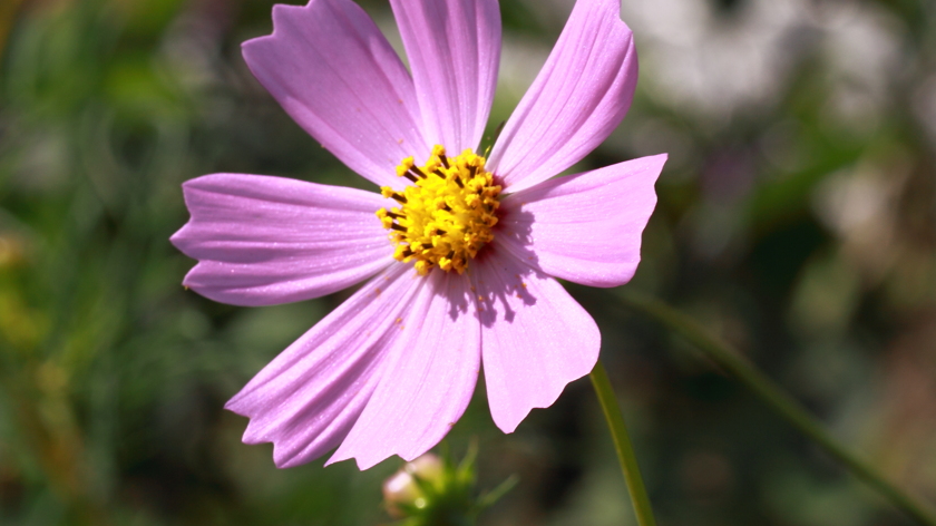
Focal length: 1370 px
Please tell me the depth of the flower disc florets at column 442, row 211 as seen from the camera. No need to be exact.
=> 7 inches.
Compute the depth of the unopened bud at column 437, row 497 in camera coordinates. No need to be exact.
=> 7 inches.
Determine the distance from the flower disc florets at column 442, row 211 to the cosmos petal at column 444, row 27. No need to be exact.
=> 1 inch.
